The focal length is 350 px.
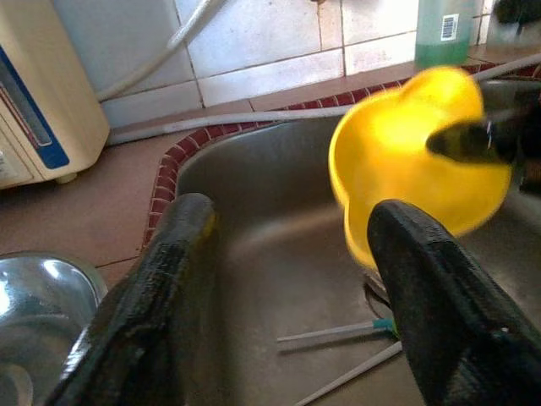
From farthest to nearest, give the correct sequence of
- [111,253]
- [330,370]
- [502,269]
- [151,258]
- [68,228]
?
[502,269]
[330,370]
[68,228]
[111,253]
[151,258]

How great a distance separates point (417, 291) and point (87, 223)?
24.9cm

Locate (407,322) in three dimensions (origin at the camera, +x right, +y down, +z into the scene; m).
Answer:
(0.031, 0.028, 0.078)

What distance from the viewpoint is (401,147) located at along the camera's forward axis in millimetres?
258

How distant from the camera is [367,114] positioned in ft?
0.836

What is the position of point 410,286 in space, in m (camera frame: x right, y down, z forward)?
(0.031, 0.019, 0.078)

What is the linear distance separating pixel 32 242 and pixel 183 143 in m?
0.163

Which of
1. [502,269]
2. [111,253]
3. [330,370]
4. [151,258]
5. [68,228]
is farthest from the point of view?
[502,269]

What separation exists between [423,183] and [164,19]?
327 millimetres

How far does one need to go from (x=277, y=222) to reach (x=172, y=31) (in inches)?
9.90

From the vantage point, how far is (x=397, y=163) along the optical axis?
0.258m

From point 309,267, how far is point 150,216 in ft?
0.663

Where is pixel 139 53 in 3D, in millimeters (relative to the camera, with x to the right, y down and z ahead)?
(-154, -170, 390)

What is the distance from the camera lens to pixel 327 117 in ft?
1.238

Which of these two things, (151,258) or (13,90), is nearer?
(151,258)

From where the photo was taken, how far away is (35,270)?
0.173 metres

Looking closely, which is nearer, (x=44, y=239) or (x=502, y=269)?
(x=44, y=239)

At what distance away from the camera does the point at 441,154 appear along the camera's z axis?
21.7 cm

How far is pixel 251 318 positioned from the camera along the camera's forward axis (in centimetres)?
34.0

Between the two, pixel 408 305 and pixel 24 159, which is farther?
pixel 24 159

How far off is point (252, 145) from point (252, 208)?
0.075 m

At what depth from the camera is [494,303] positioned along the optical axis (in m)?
0.060

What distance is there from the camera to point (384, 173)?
0.259m
